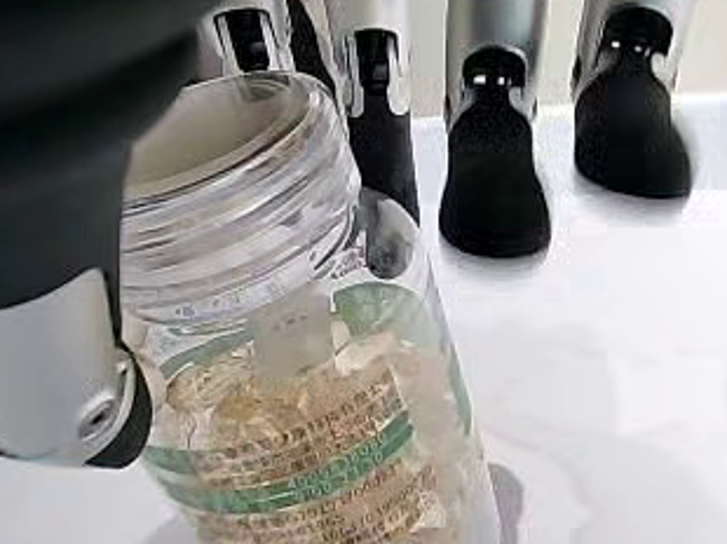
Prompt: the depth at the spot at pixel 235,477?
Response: roughly 85 millimeters

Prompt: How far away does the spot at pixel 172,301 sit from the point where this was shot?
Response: roughly 79 millimeters

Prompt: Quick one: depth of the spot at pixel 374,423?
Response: roughly 87 millimeters

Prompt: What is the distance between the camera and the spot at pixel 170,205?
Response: roughly 74 millimeters

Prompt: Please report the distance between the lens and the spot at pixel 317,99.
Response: roughly 82 millimeters

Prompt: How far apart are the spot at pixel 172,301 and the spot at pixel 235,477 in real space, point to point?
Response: roughly 22 millimeters

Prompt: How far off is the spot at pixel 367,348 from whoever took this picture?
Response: roughly 85 millimeters

